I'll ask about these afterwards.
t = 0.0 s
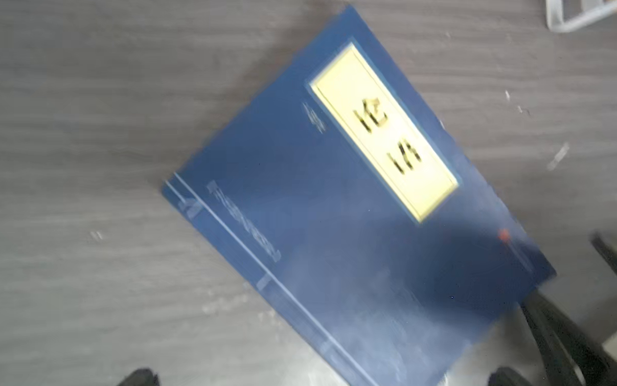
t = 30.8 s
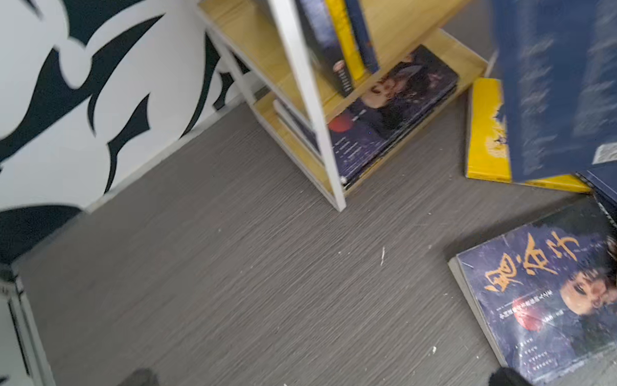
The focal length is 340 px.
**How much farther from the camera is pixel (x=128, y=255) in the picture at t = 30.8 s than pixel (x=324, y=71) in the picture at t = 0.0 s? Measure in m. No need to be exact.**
0.33 meters

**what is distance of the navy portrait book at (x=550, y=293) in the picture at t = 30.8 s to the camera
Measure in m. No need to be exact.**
0.38 meters

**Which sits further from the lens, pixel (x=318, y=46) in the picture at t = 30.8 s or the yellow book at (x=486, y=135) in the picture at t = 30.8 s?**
the yellow book at (x=486, y=135) in the picture at t = 30.8 s

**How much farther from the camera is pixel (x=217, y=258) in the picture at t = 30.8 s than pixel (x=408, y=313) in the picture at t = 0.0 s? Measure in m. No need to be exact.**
0.29 meters

